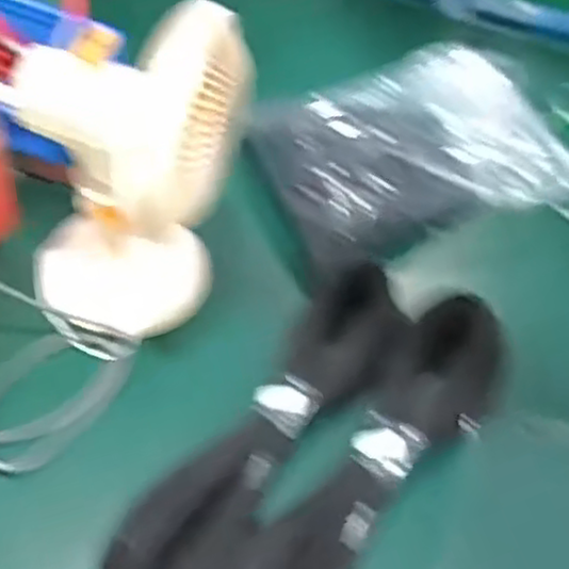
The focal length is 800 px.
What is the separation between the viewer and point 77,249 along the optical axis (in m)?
0.876

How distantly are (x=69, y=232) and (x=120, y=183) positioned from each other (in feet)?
0.682

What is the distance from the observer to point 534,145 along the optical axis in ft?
3.125

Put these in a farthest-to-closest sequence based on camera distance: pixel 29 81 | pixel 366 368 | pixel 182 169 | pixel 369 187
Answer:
1. pixel 369 187
2. pixel 366 368
3. pixel 29 81
4. pixel 182 169

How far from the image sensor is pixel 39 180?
3.333ft

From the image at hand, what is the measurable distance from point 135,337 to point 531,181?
0.478 m

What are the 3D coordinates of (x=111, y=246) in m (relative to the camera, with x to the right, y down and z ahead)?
(-0.190, -0.041, 0.878)

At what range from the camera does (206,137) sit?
0.666 meters

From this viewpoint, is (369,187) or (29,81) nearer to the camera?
(29,81)

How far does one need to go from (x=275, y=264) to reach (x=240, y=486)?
0.305 meters

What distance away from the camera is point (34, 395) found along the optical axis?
31.21 inches

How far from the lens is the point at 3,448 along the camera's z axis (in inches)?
29.81

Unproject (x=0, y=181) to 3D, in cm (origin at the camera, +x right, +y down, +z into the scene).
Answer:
(-30.3, -10.9, 85.6)

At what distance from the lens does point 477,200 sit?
3.209 ft

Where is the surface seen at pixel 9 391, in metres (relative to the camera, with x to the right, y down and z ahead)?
(-0.275, 0.107, 0.791)

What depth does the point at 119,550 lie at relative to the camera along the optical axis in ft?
2.158

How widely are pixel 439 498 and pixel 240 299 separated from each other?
330 mm

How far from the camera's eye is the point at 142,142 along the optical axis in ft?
2.213

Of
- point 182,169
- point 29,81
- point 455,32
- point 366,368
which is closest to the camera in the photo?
point 182,169

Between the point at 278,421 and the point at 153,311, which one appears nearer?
the point at 278,421

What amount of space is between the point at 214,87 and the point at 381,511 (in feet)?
1.298

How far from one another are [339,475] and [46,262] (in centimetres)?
39.7

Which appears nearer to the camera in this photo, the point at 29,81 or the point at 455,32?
the point at 29,81
